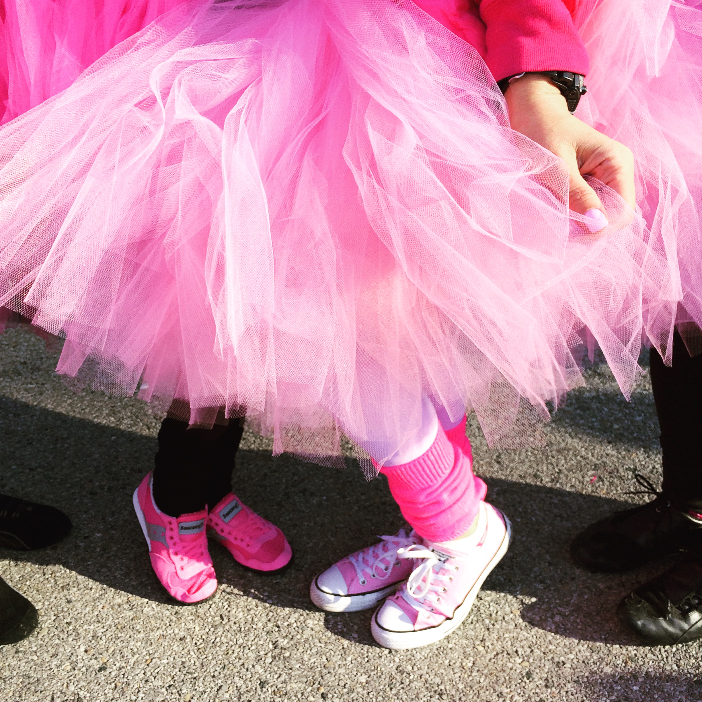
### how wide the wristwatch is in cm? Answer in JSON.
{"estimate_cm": 3.4}

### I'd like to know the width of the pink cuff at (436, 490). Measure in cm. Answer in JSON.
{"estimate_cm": 8.9}

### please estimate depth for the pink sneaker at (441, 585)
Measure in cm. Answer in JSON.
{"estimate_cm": 110.3}

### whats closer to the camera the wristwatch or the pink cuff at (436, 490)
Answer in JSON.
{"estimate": "wristwatch"}

